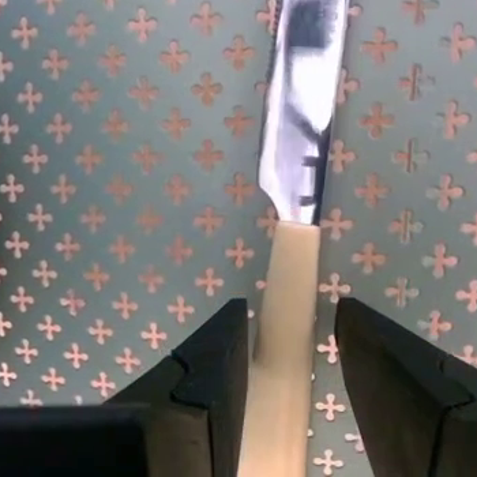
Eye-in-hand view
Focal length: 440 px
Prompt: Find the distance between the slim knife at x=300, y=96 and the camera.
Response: That's 9.3 cm.

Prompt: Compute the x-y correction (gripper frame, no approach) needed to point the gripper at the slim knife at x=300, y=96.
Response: Roughly 0.1 cm to the right and 5.1 cm up.

